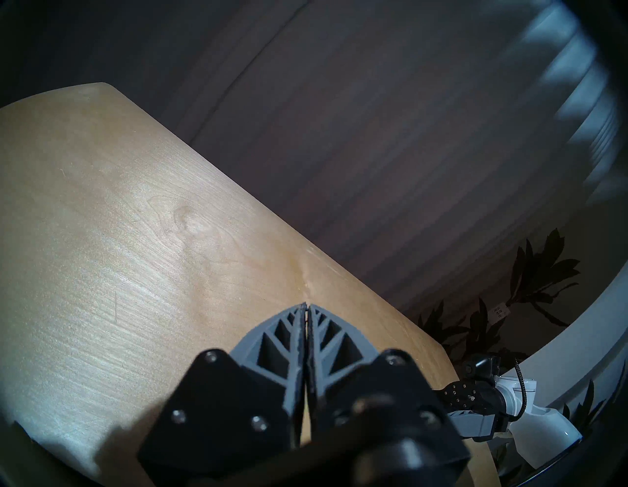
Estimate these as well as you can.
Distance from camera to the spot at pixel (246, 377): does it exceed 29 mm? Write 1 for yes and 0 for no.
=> 1
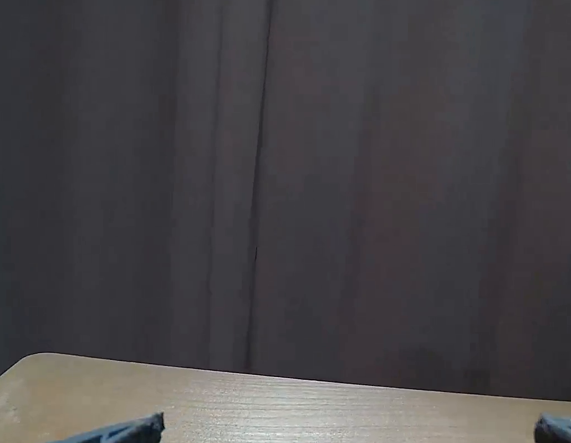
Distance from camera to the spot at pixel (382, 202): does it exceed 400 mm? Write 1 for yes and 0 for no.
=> 1
